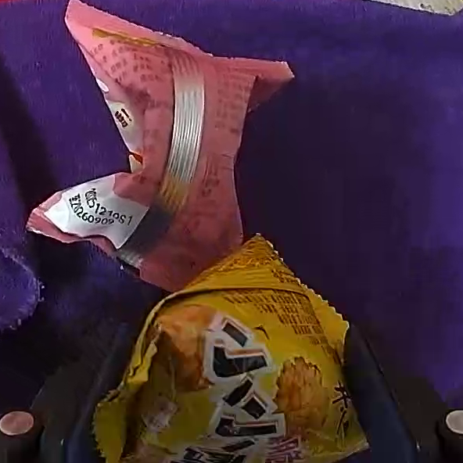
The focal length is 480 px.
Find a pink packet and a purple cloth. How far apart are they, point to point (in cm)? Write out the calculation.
Pink packet: pixel (178, 102), depth: about 12.5 cm
Purple cloth: pixel (370, 170), depth: about 21.0 cm
Gap in the image plane: about 7.6 cm
Depth gap = 21.0 - 12.5 = 8.5 cm
Distance = sqrt(gap in the image plane^2 + depth gap^2) = sqrt(7.6^2 + 8.5^2) = 11.4 cm
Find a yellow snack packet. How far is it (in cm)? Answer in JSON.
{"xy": [231, 382], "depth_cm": 8.9}
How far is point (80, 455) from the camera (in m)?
0.070
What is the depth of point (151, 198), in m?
0.127
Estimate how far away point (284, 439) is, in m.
0.093
